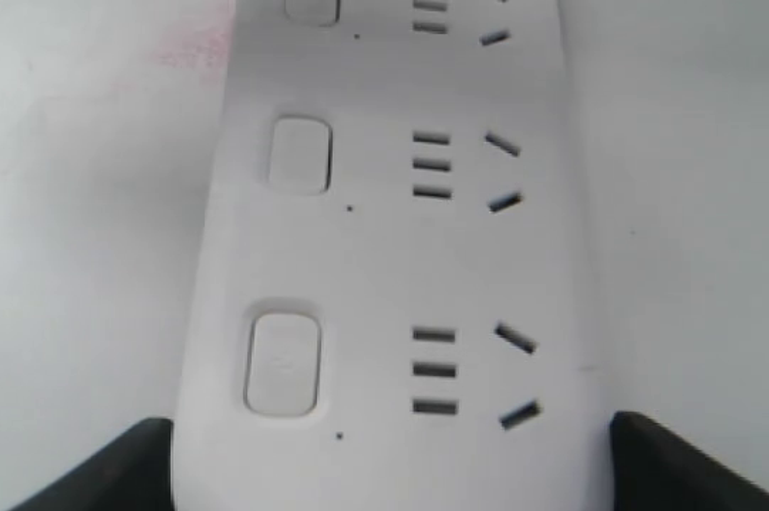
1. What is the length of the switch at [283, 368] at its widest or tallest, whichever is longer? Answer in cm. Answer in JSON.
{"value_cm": 1.6}
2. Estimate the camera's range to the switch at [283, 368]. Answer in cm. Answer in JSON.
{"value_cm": 10.4}
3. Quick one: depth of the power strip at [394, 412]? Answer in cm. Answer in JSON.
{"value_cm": 10.3}
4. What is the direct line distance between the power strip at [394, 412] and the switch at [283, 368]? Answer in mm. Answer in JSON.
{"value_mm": 18}
